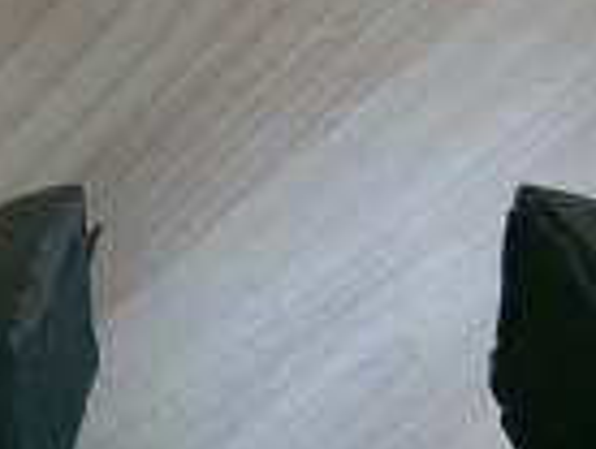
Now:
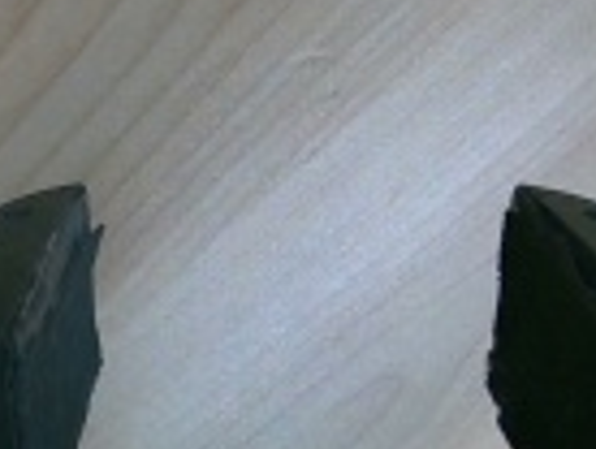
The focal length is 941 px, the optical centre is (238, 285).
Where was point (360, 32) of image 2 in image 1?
[375, 13]
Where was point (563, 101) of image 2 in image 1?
[573, 83]
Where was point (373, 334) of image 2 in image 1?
[387, 302]
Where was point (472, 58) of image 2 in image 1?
[484, 40]
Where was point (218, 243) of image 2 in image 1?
[237, 210]
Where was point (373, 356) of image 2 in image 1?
[387, 323]
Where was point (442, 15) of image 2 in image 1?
out of view
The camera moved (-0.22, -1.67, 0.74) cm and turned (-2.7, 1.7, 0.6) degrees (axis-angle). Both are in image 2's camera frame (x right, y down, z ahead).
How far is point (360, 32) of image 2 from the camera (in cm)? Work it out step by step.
Match in image 1: (375, 13)
Lens distortion: small
With the camera's turn undone = (375, 13) rotated by (2.7, -1.7, -0.6) degrees = (345, -36)
Parallax in y = -36 - 32 = -68 px
Pixels from centre = -36 - 285 = -321 px
Depth = (focal length * move down - pixels from centre * move ahead) / parallax = (941 * (-1.67) - (-321) * 0.74) / (-68) = (-1571.47 - (-237.54)) / (-68) = -1333.93 / (-68) = 19.6 cm
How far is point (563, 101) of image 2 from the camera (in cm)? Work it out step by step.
Match in image 1: (573, 83)
Lens distortion: small
With the camera's turn undone = (573, 83) rotated by (2.7, -1.7, -0.6) degrees = (543, 35)
Parallax in y = 35 - 101 = -66 px
Pixels from centre = 35 - 285 = -250 px
Depth = (focal length * move down - pixels from centre * move ahead) / parallax = (941 * (-1.67) - (-250) * 0.74) / (-66) = (-1571.47 - (-185)) / (-66) = -1386.47 / (-66) = 21.0 cm
